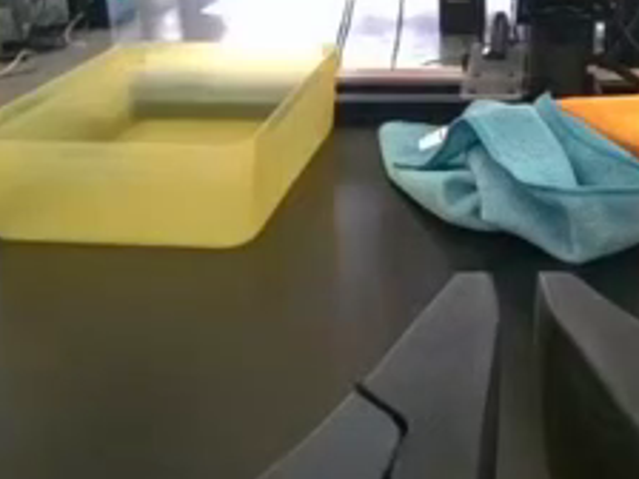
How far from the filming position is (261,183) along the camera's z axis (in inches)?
22.19

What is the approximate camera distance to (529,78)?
0.724 meters

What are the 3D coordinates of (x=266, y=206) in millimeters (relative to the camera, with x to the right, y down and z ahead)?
(-31, -21, 579)

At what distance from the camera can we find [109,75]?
755 mm

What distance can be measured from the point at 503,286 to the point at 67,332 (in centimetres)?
22.6

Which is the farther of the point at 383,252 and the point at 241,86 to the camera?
the point at 241,86

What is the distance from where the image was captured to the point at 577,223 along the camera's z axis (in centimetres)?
49.5

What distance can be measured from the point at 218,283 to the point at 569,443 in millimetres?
440

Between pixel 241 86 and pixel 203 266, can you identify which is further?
pixel 241 86

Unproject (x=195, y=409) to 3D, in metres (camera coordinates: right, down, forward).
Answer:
(-0.052, 0.073, 0.419)

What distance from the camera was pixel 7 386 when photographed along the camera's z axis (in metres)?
0.451

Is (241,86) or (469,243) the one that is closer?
(469,243)

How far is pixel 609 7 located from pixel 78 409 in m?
0.491

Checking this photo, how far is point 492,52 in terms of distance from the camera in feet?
2.609

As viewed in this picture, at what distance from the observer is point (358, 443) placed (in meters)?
0.068

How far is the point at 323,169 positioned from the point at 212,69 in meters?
0.167

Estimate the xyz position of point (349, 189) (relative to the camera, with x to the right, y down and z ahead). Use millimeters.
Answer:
(22, -34, 628)

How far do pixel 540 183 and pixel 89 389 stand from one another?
0.251m

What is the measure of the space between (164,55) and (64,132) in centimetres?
13.8

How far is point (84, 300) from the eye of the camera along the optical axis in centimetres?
51.9

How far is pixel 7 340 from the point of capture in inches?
19.24
